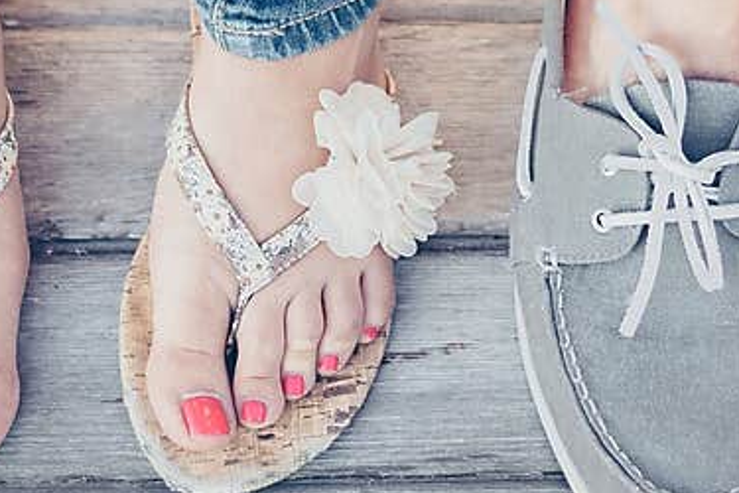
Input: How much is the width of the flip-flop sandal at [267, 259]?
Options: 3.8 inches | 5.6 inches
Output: 3.8 inches
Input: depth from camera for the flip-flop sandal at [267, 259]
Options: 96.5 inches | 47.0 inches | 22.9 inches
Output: 22.9 inches
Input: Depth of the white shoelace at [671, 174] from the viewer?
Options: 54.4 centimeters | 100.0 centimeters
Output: 54.4 centimeters
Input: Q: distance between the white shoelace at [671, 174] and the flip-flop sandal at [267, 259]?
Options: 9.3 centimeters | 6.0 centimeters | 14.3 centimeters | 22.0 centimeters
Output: 14.3 centimeters
